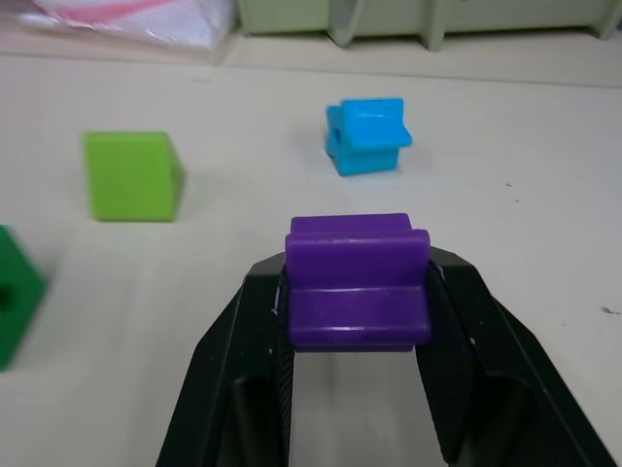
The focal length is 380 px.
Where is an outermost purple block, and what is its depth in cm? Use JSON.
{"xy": [355, 267], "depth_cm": 7.9}
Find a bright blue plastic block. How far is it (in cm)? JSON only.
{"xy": [367, 133], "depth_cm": 17.2}
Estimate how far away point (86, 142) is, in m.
0.136
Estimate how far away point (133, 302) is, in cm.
12.1
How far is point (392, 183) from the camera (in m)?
0.179
